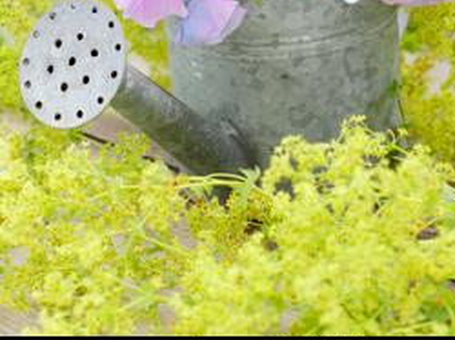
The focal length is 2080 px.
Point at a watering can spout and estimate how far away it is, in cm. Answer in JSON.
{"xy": [106, 79], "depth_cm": 100.7}
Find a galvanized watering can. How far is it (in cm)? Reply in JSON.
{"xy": [221, 79], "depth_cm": 108.4}
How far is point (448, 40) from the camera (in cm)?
114.2
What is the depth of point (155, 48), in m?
1.206
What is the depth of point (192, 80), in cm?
110.2
